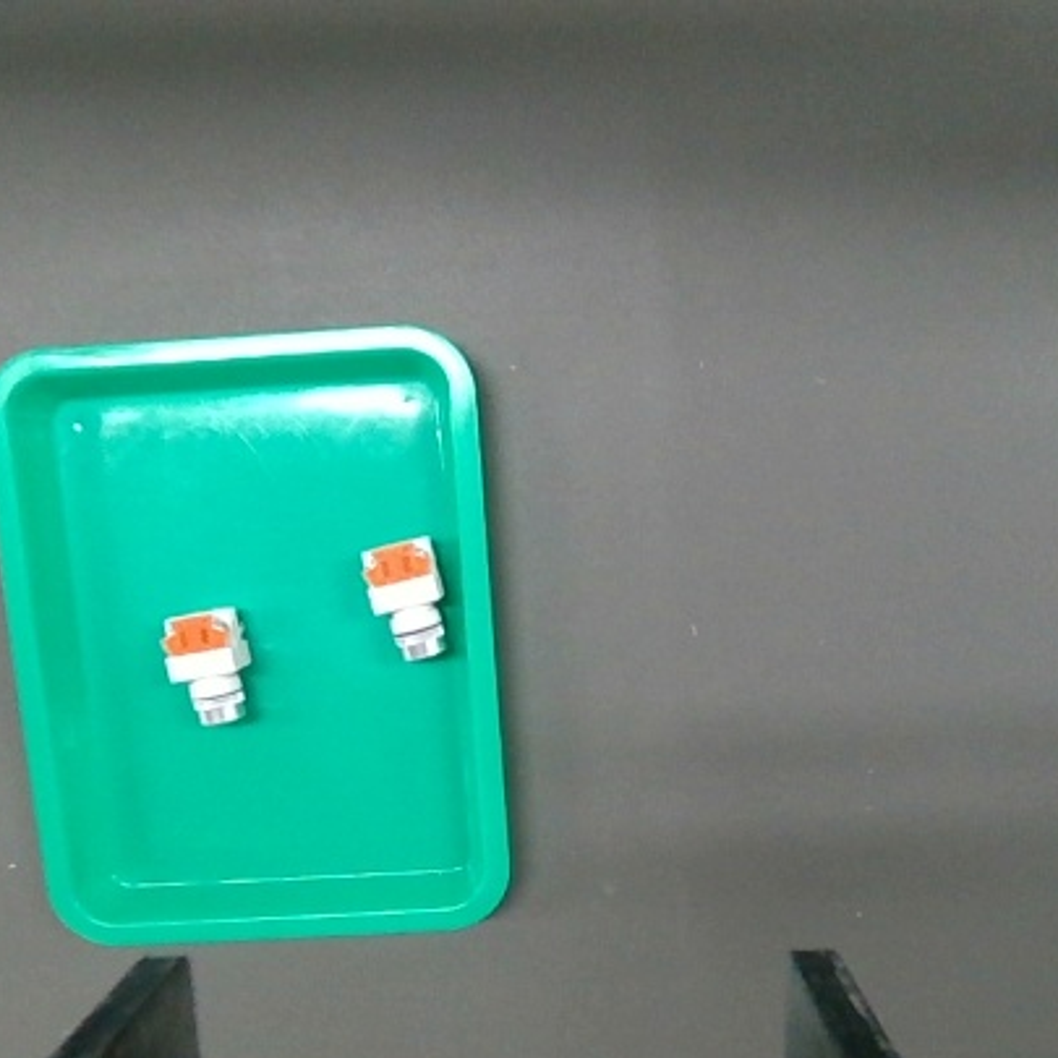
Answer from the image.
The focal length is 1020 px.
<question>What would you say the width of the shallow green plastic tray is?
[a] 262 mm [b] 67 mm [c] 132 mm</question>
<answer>a</answer>
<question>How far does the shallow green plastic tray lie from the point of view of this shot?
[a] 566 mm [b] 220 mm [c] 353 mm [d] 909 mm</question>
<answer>a</answer>
